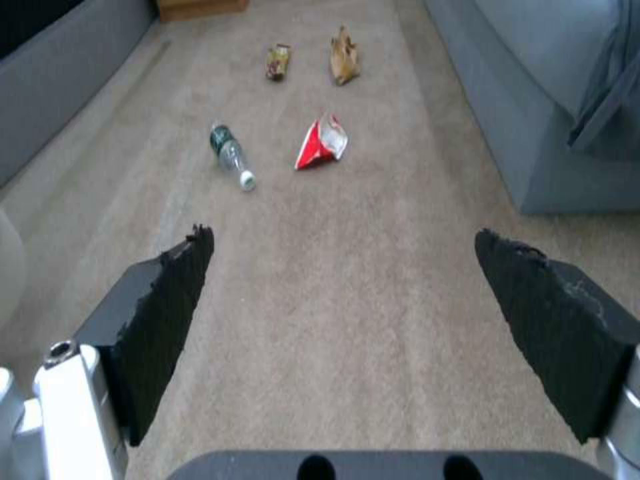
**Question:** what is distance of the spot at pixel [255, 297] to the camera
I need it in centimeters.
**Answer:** 57.2 cm

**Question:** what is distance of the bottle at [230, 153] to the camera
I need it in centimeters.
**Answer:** 75.1 cm

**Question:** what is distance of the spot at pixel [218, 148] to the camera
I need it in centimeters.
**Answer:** 75.8 cm

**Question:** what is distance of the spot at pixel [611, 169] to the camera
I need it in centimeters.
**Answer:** 52.6 cm

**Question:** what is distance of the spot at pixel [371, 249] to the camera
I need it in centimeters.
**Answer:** 60.4 cm

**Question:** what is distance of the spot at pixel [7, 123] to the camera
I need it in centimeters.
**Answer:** 86.1 cm

